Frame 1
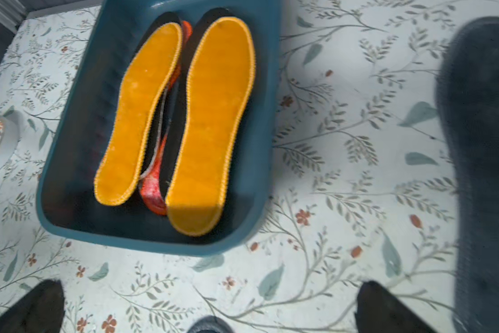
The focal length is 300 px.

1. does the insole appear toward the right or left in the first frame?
left
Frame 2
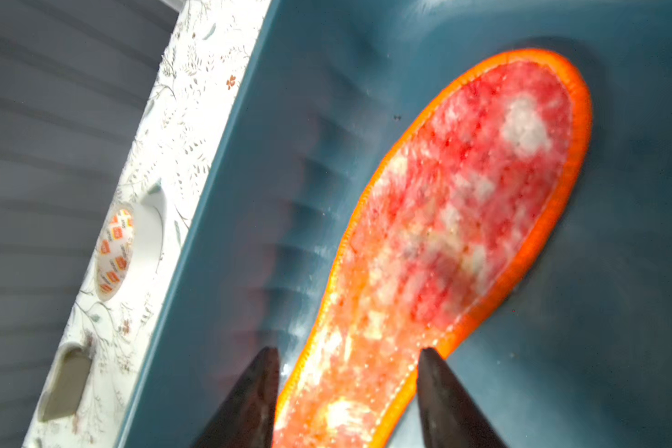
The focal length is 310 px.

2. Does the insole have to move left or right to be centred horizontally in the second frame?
left
